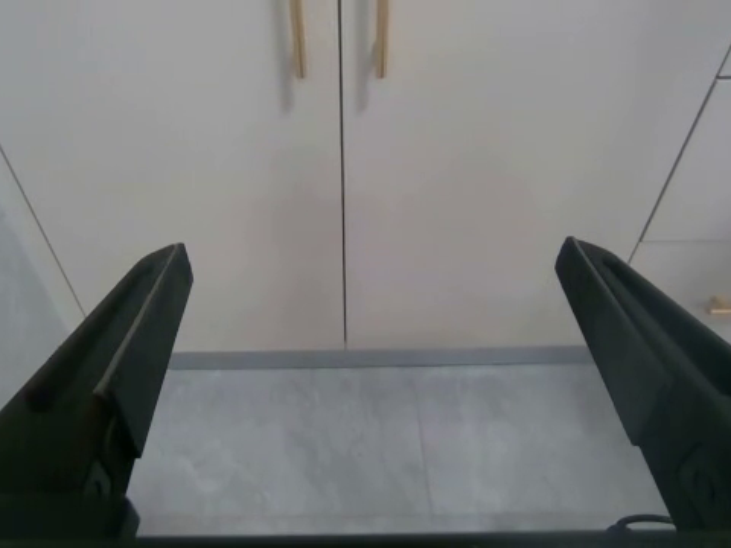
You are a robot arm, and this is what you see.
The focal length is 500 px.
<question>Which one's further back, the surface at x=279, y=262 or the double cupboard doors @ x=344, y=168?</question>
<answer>the surface at x=279, y=262</answer>
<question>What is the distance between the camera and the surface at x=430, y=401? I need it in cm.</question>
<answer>91.3 cm</answer>
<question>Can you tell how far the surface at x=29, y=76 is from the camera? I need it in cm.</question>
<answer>50.5 cm</answer>
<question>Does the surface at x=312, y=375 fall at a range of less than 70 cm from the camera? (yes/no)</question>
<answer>no</answer>
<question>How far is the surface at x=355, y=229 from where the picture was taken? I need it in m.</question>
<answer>0.673 m</answer>
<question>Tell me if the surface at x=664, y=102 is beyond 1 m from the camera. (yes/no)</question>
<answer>no</answer>
